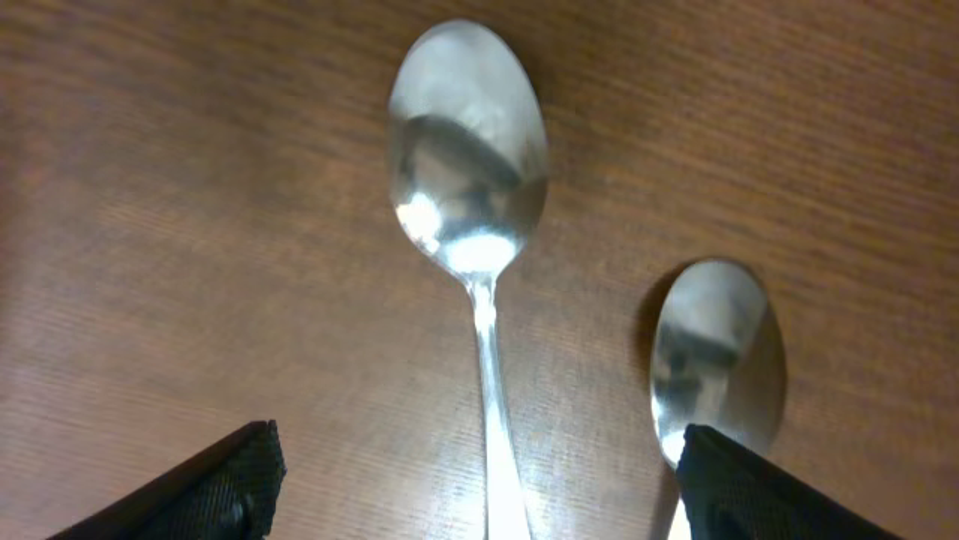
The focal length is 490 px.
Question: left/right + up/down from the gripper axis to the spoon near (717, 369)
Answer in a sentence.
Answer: You'd move 7.6 centimeters to the right and 2.1 centimeters down.

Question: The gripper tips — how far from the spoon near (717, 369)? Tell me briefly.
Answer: About 9.5 centimeters.

